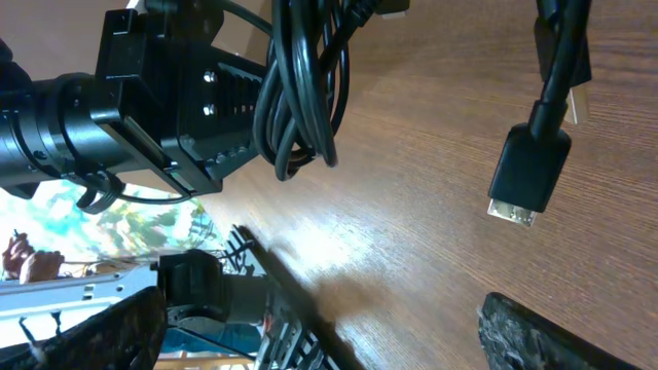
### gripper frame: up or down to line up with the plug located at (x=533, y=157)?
up

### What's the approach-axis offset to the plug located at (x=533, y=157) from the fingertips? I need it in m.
0.009 m

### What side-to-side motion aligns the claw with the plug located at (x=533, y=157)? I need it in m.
0.054 m right

